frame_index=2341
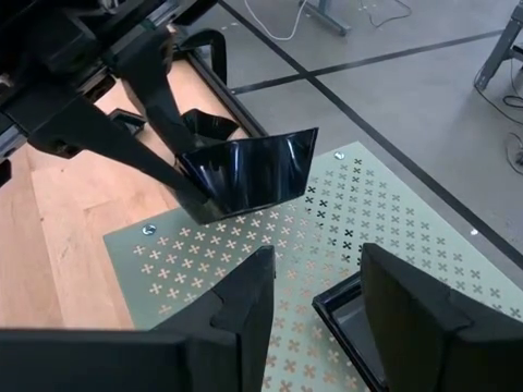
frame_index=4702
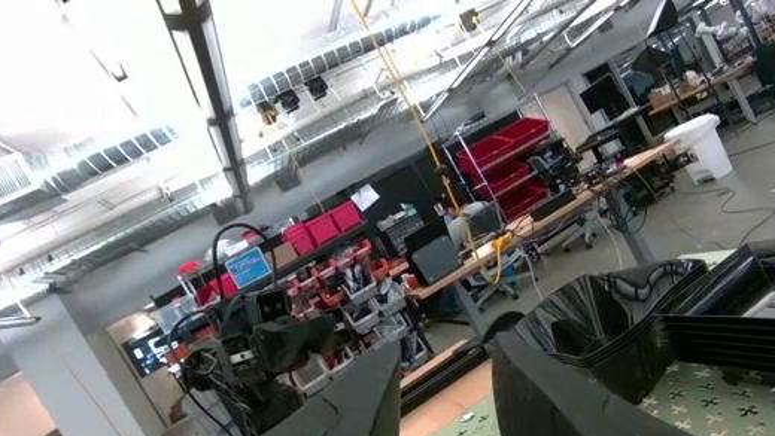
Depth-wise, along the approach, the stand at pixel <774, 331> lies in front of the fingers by 4.6 centimetres.
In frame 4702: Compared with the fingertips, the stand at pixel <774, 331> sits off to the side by 11.5 centimetres to the right.
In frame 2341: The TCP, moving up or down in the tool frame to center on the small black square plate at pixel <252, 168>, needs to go 0.5 centimetres up.
